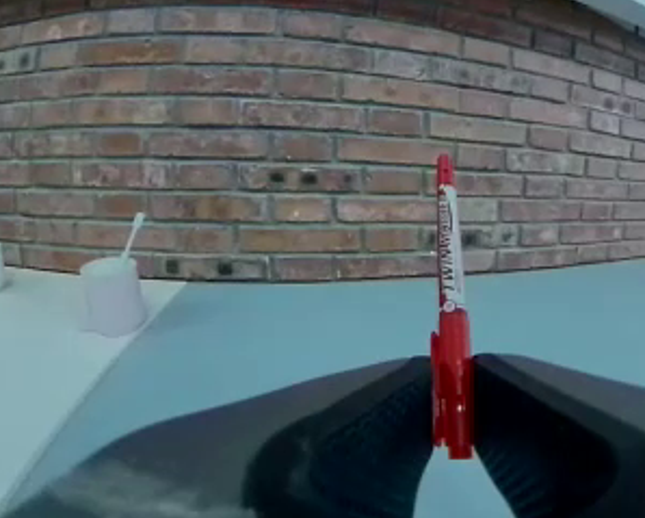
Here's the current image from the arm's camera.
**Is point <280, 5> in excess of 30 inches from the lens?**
No.

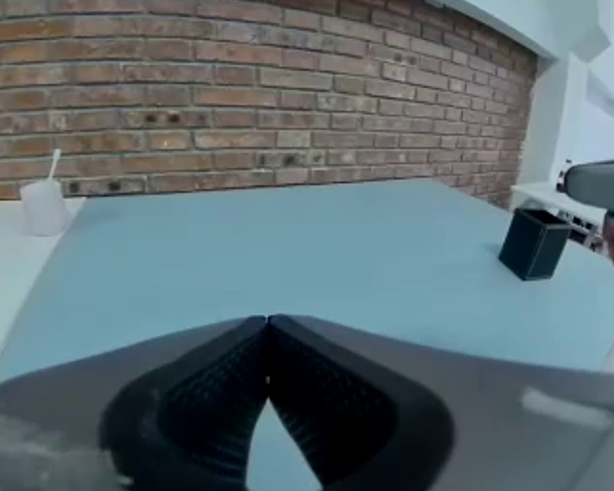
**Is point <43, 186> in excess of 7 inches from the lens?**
Yes.

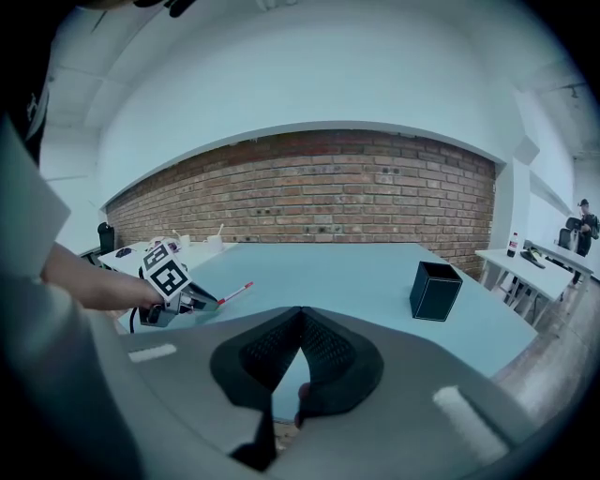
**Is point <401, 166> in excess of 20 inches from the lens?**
Yes.

